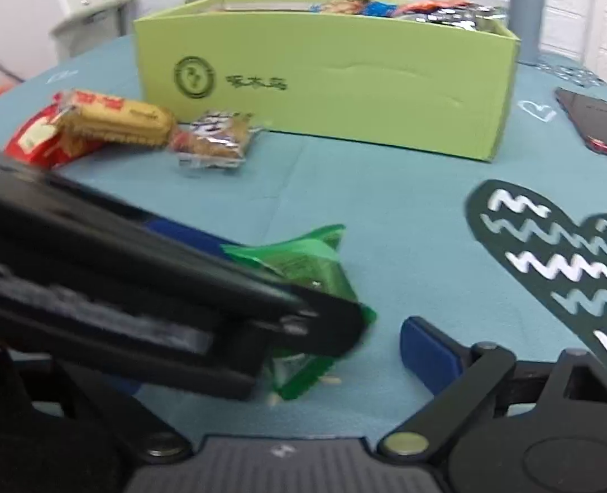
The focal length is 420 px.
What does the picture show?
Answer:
A black gripper is close to a green snack packet on a table, with other wrapped snacks and a green box behind it.
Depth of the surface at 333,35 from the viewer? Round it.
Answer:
Somewhere near 24 cm.
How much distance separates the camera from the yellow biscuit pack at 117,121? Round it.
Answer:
I'd say 25 cm.
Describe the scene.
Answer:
A black gripper with blue pads is reaching for a small green snack packet on a blue-green tablecloth decorated with hearts. Behind it are a few more wrapped snacks and a light green box with colorful packets inside. A dark, flat object lies near the right edge of the table.
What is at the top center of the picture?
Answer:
A light green box
